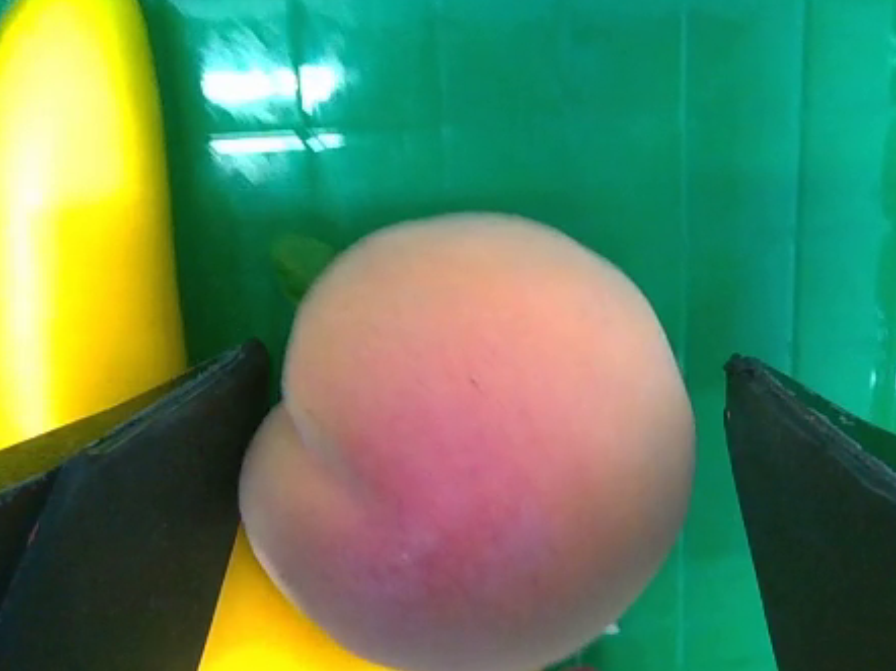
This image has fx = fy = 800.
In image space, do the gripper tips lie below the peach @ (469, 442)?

no

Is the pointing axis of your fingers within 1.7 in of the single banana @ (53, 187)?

no

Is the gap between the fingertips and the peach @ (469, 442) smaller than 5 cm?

yes

